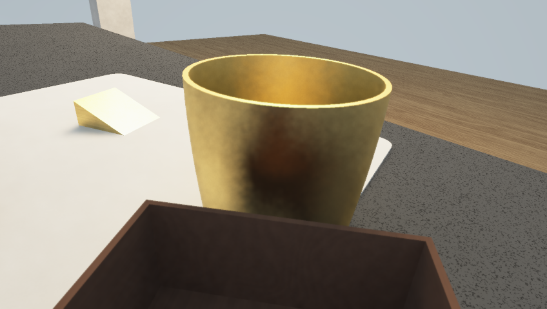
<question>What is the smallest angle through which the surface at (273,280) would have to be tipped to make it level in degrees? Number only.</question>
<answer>90</answer>
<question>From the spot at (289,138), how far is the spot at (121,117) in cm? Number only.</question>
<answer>23.3</answer>
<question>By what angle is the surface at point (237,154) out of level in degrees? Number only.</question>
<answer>87</answer>
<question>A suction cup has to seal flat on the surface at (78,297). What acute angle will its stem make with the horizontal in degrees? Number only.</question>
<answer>1</answer>
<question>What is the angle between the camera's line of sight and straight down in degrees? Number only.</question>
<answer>63</answer>
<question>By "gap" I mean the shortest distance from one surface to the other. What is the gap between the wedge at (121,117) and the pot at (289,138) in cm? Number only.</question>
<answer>12.3</answer>
